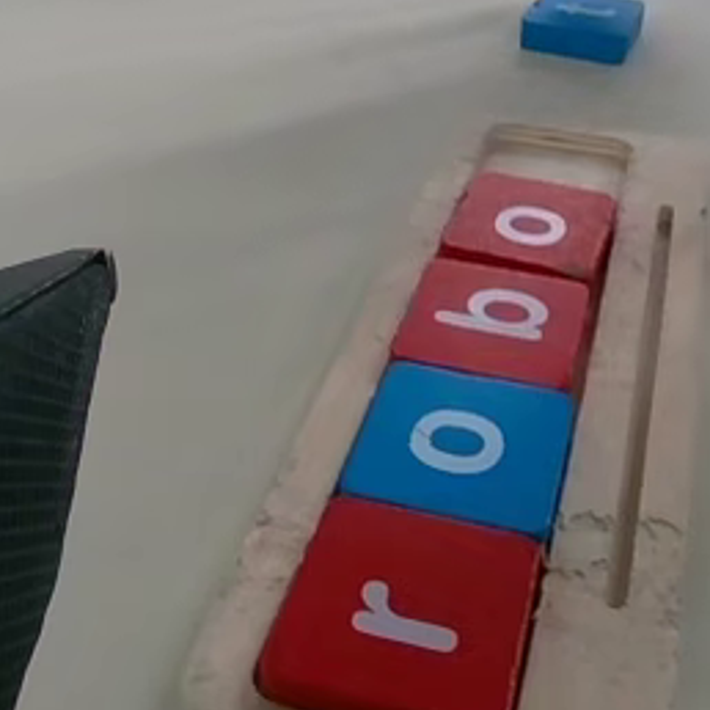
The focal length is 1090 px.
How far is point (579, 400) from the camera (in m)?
0.171
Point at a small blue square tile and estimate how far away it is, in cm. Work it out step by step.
Pixel: (452, 444)
Opposite edges: (363, 422), (566, 470)
Size in pixels = sqrt((566 - 363)^2 + (470 - 422)^2) = 209 px
Physical size: about 3.0 cm
Distance = focal length * physical size / size in pixels = 1090 * 3.0 / 209 = 15.6 cm
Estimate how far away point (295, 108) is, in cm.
27.1
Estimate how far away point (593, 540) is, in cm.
14.7
